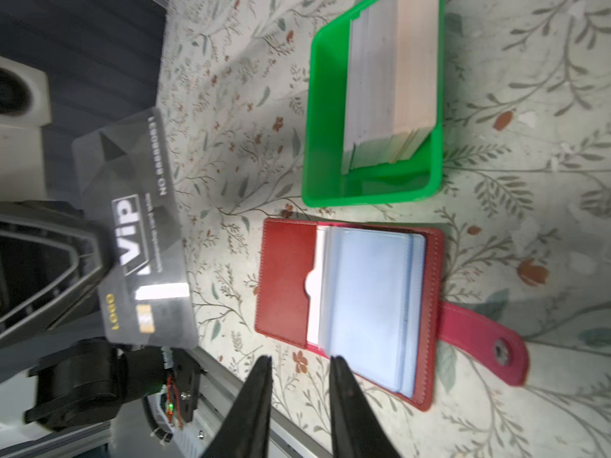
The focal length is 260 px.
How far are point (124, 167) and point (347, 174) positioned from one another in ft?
0.516

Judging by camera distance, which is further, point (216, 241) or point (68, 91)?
point (68, 91)

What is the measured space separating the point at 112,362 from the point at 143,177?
0.359 metres

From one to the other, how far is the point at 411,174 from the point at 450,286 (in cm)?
7.3

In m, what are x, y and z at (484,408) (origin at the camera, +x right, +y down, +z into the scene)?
(0.098, 0.092, 0.143)

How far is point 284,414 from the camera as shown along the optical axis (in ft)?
0.790

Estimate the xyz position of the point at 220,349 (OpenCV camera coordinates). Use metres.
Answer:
(-0.105, 0.140, 0.320)

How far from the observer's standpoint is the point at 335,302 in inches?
8.00

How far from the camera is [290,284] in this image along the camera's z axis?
232mm

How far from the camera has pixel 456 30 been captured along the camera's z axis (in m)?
0.167

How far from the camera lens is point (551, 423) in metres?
0.126

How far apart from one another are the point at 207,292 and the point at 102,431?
566mm

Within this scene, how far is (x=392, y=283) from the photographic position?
0.173 m

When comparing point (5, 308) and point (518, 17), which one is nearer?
point (5, 308)

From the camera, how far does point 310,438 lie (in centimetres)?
21.9

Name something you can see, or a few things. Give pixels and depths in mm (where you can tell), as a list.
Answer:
- red card holder (288,285): 233 mm
- green tray (367,194)

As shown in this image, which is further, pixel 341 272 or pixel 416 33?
pixel 341 272

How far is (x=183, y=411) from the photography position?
13.86 inches
